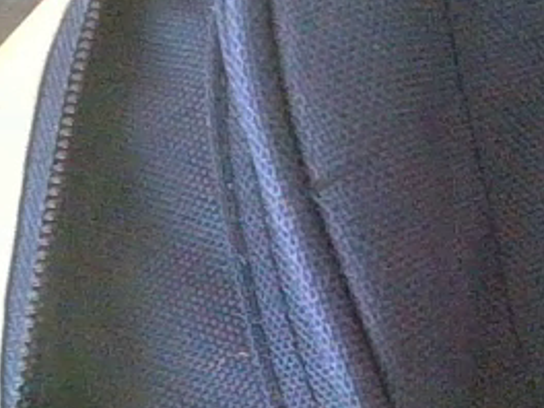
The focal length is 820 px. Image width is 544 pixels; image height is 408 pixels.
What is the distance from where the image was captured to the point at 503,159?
10.6 cm

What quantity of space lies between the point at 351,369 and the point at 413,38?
41 millimetres

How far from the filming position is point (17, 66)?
2.747ft

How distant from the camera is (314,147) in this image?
3.42 inches

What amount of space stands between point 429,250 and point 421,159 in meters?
0.011

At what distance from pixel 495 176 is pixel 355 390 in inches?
1.62

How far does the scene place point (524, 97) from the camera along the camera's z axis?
106 mm

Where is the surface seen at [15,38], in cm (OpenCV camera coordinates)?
(-22.0, -14.3, 78.1)

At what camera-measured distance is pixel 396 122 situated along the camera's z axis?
9.2 centimetres

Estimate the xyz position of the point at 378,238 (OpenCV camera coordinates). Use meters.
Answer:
(0.011, 0.004, 0.086)

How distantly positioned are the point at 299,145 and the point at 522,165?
35 millimetres

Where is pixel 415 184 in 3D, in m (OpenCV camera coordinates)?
(0.016, -0.002, 0.092)

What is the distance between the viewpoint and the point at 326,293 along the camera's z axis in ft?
0.273

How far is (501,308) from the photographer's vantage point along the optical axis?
0.104m

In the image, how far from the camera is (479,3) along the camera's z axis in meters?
0.108

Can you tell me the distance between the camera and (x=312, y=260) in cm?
8.4
